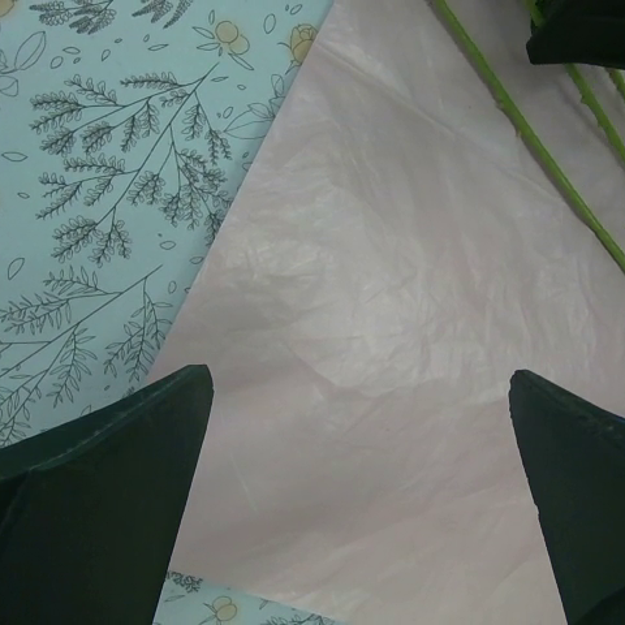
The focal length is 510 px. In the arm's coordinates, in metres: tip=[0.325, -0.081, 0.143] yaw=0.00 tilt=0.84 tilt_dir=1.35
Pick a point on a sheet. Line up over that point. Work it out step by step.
Sheet: at (397, 261)
Going straight down, the gripper lands at: (308, 337)
Error right in the picture ≈ 0.049 m
Error up in the picture ≈ 0.040 m
Picture right, in the arm's axes = (cos(yaw), sin(yaw)) = (cos(0.00), sin(0.00)) = (1.000, 0.000)
Picture up, in the arm's axes = (-sin(yaw), cos(yaw)) = (0.000, 1.000)
Move = error right * picture right + error up * picture up = 0.049 * (1.000, 0.000) + 0.040 * (0.000, 1.000) = (0.049, 0.040) m
Goal = tip + move = (0.325, -0.081) + (0.049, 0.040) = (0.374, -0.041) m
Distance to move = sqrt(0.049^2 + 0.040^2) = 0.063 m
Lined up already (within 0.02 m)? 0.063 >= 0.02, so no
